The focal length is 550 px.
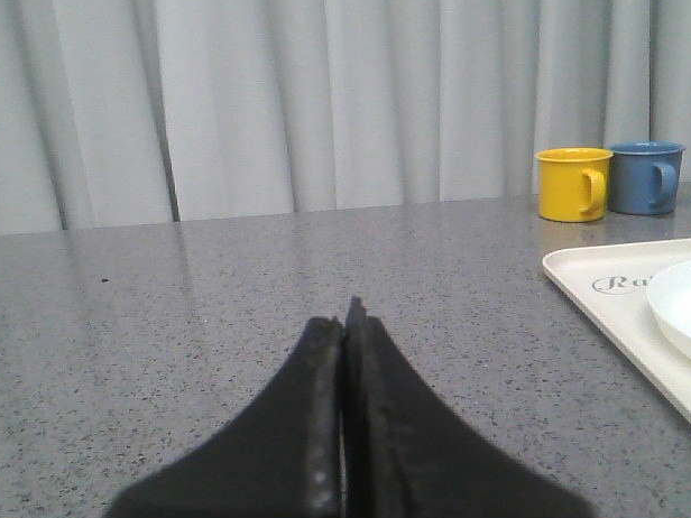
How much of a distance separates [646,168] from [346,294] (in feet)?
1.155

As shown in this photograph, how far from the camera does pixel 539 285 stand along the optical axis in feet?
1.416

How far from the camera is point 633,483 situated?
0.760ft

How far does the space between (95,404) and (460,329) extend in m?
0.229

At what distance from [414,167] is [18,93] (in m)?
0.501

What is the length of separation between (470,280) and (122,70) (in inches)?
19.42

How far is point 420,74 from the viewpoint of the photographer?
0.675m

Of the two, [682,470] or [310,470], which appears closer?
[310,470]

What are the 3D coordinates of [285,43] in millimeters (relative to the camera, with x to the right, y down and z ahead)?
(-74, -265, 666)

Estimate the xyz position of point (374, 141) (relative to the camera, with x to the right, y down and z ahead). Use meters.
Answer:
(0.036, -0.149, 0.694)

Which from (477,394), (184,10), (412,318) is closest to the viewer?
(477,394)

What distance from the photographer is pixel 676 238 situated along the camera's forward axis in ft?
1.676

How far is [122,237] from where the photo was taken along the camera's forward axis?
2.245ft

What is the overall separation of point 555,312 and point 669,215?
0.930ft

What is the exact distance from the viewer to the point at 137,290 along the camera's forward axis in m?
0.499

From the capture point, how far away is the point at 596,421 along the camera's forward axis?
0.889 feet

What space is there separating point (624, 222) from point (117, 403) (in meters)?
0.500

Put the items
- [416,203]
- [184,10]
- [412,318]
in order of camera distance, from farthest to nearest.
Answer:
[416,203] → [184,10] → [412,318]

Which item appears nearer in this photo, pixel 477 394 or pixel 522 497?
pixel 522 497

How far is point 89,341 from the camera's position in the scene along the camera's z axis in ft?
1.335

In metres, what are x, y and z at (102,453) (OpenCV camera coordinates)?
(-0.121, 0.097, 0.282)

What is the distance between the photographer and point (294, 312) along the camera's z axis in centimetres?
42.2
